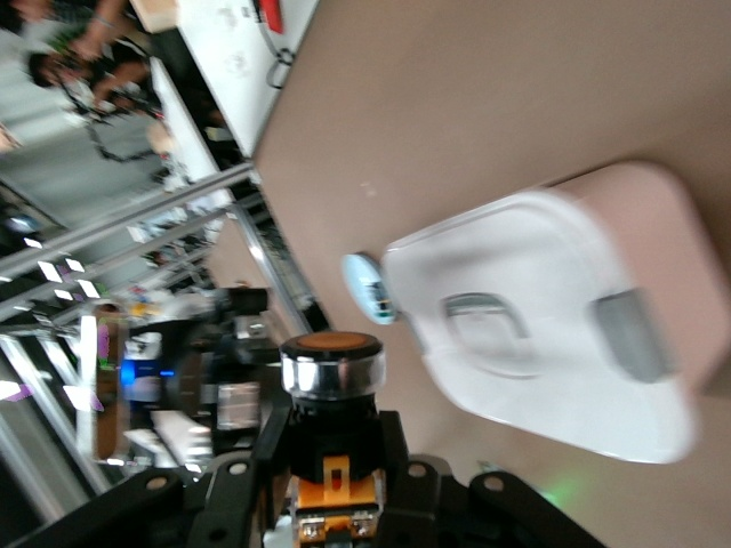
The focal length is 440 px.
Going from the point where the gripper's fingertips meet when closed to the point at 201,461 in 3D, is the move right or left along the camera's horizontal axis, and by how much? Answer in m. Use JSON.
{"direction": "left", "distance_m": 0.097}

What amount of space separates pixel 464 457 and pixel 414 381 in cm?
21.0

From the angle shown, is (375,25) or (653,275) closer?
(653,275)

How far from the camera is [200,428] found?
0.932ft

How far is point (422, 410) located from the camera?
3.720 ft

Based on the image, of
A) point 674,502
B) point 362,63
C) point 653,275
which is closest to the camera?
point 653,275

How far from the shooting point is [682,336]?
0.32m

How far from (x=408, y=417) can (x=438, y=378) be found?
73.2cm

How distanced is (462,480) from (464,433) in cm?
23.2

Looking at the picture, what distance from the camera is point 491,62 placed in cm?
46.0

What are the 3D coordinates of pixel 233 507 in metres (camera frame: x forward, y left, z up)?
(0.098, 0.030, -0.052)

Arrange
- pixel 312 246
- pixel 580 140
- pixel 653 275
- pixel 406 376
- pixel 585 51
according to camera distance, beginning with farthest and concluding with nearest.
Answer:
pixel 312 246
pixel 406 376
pixel 580 140
pixel 585 51
pixel 653 275

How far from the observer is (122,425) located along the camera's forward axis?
0.29m

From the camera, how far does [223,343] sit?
298 mm

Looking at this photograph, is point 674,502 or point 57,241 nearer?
point 674,502

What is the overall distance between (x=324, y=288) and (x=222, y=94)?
64.3cm

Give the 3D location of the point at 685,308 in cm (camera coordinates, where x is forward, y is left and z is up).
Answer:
(32.8, -23.8, -2.5)

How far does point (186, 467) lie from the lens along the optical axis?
28.2cm

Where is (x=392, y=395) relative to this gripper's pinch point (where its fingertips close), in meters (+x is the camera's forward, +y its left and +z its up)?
(1.114, -0.080, -0.287)

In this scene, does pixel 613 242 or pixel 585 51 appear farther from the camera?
pixel 585 51

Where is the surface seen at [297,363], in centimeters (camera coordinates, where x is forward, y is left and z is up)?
(14.0, 2.2, -2.8)

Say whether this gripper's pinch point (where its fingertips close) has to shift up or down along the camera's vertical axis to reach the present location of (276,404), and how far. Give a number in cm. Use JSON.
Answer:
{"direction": "down", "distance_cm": 2.3}

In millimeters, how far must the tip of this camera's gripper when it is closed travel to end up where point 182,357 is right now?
174

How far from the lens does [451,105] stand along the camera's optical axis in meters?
0.54

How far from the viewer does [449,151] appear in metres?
0.58

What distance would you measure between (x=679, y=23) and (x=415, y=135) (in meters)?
0.35

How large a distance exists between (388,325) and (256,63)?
2.175 ft
